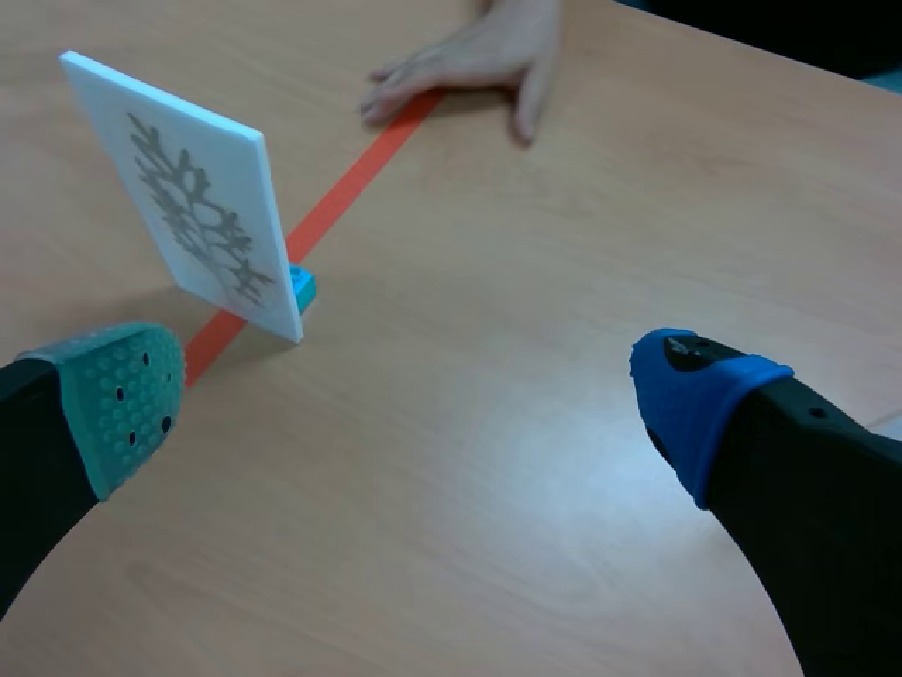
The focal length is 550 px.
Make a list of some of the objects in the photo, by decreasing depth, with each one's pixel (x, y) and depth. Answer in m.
- red tape strip: [223, 329]; 0.331 m
- blue plastic block: [303, 284]; 0.330 m

